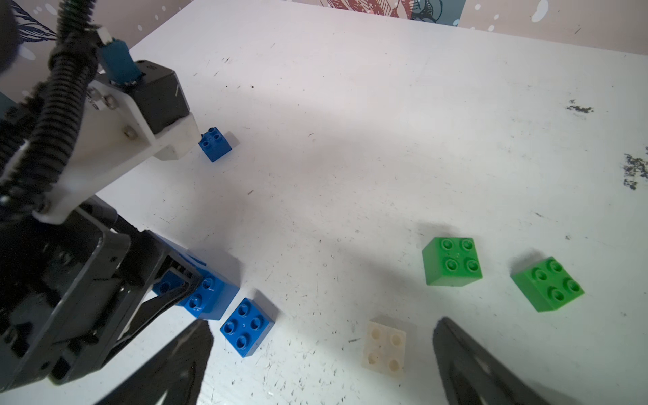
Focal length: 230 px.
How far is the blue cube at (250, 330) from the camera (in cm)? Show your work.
True size ≈ 3.5 cm
Edge pixels: (230, 315), (262, 340)
Apparent size = √((262 - 230)² + (340 - 315)²) = 41 px
Distance = focal length · true size / apparent size = 230 · 3.5 / 41 = 19.6 cm
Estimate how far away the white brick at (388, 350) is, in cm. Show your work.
True size ≈ 3.1 cm
Edge pixels: (364, 344), (404, 354)
Apparent size = √((404 - 364)² + (354 - 344)²) = 41 px
Distance = focal length · true size / apparent size = 230 · 3.1 / 41 = 17.4 cm
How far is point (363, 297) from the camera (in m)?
0.217
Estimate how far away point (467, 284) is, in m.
0.204
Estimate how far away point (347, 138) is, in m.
0.309
